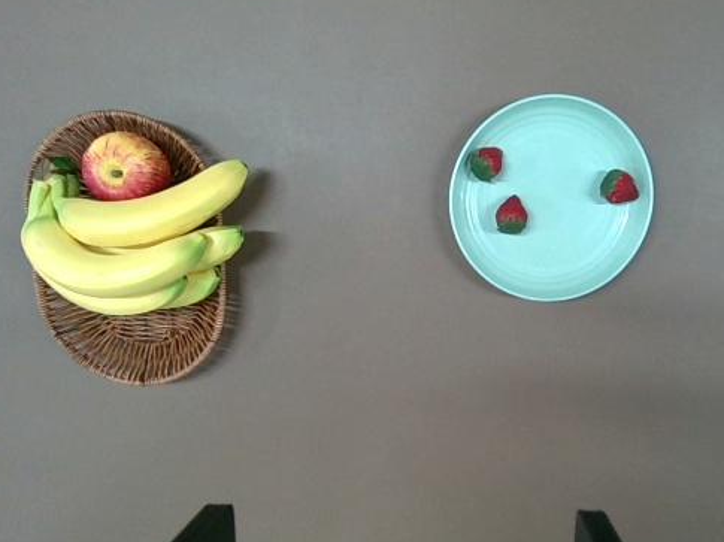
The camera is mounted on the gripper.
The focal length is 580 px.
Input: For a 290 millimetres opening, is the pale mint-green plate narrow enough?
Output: yes
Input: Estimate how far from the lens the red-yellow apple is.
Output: around 532 millimetres
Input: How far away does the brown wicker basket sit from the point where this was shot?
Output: around 629 millimetres
